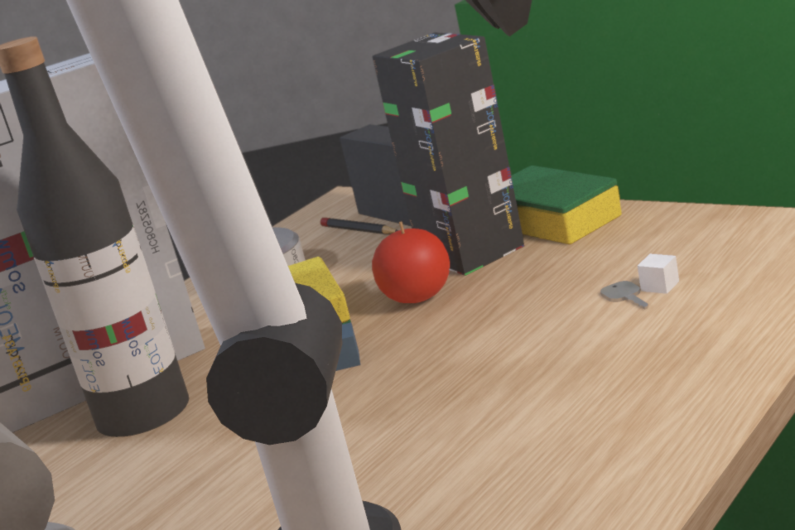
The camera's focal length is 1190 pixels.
For this image, determine the depth of the sponge @ column 564, row 203.
(A) 1057 mm
(B) 2147 mm
(C) 520 mm
(D) 4362 mm
(A) 1057 mm
If I'm looking through this camera, how far away is pixel column 132, row 91?
(A) 299 mm
(B) 549 mm
(C) 163 mm
(D) 88 mm
(B) 549 mm
In terms of distance from the camera, does the box @ column 450, row 146 exceed pixel column 68, row 173?
(A) No
(B) Yes
(B) Yes
If I'm looking through this camera, how far away is the block @ column 658, row 273?
(A) 3963 mm
(B) 931 mm
(C) 1920 mm
(B) 931 mm
Any idea how far the block @ column 658, row 273 is from pixel column 132, row 91?
(A) 261 mm
(B) 510 mm
(B) 510 mm
